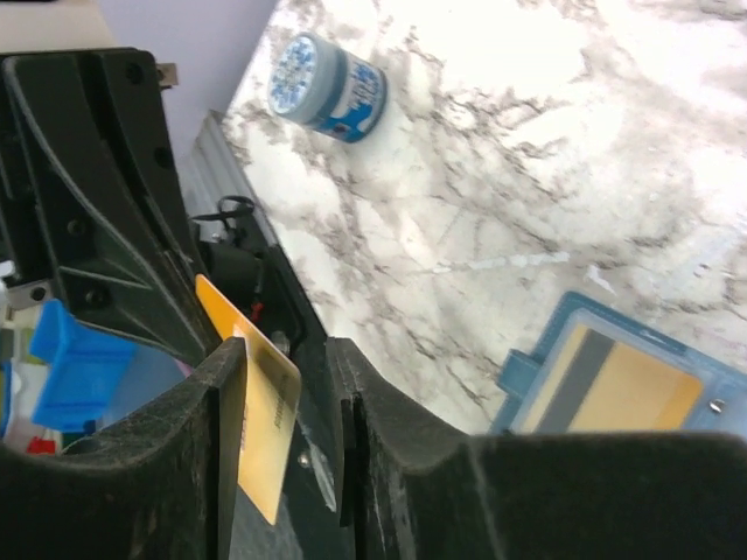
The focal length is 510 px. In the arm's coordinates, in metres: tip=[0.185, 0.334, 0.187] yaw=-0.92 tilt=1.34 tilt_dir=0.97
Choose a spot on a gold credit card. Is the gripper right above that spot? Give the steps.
Gold credit card: at (271, 384)
Spot straight below the gripper: (558, 378)
Offset right in the picture ≈ -0.009 m
Offset up in the picture ≈ -0.010 m
Picture right, in the arm's axes = (cos(yaw), sin(yaw)) = (cos(-0.92), sin(-0.92)) = (0.606, -0.796)
Picture up, in the arm's axes = (-sin(yaw), cos(yaw)) = (0.796, 0.606)
Move = offset right * picture right + offset up * picture up = -0.009 * (0.606, -0.796) + (-0.010) * (0.796, 0.606) = (-0.013, 0.001) m
Target = tip + move = (0.185, 0.334) + (-0.013, 0.001) = (0.172, 0.335) m
Distance to move = sqrt((-0.013)^2 + 0.001^2) = 0.013 m
Lined up (within 0.02 m)? 0.013 < 0.02, so yes
